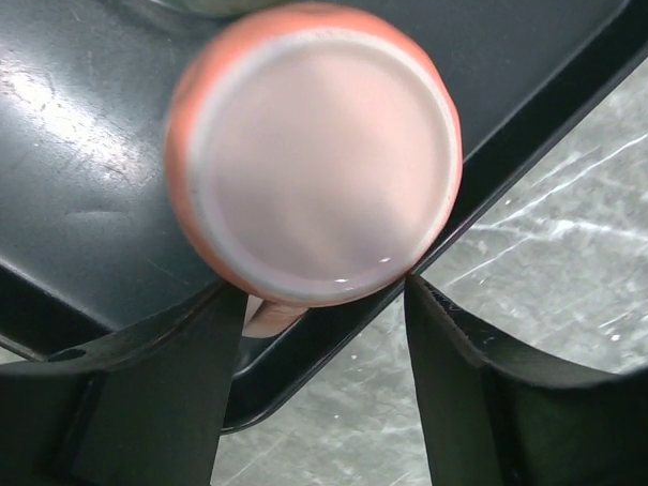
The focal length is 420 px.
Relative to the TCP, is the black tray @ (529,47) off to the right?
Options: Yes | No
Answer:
Yes
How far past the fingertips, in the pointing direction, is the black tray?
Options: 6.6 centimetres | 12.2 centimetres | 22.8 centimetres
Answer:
12.2 centimetres
